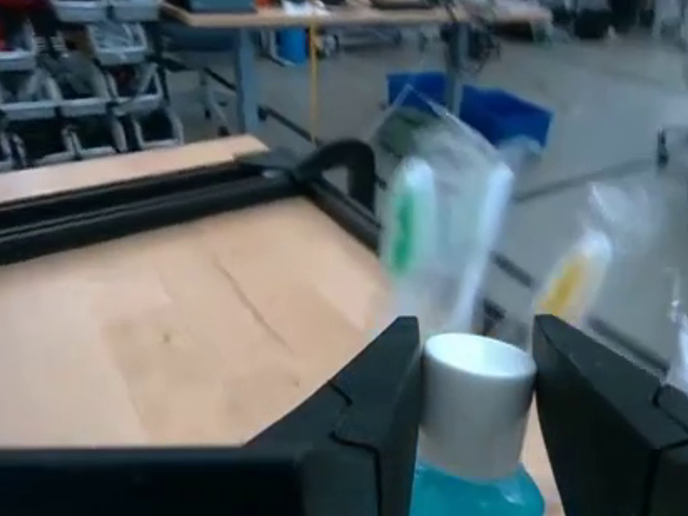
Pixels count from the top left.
Along the viewing direction, how far away is the spot at (x=222, y=80)?
=> about 3.24m
Camera-to-spot at (x=276, y=106) range?
=> about 3.20m
What depth would a depth sensor at the camera report for the spot at (x=463, y=60)?
=> about 2.74m
From the camera, how far is the spot at (x=618, y=473)?
=> about 0.06m
Okay, how far behind the spot at (x=234, y=44) does the spot at (x=359, y=111) sit?
=> about 0.83m
The spot at (x=70, y=37) — depth?
=> about 1.84m
What's the straight distance from the spot at (x=463, y=60) over to the spot at (x=234, y=44)?
=> about 1.16m
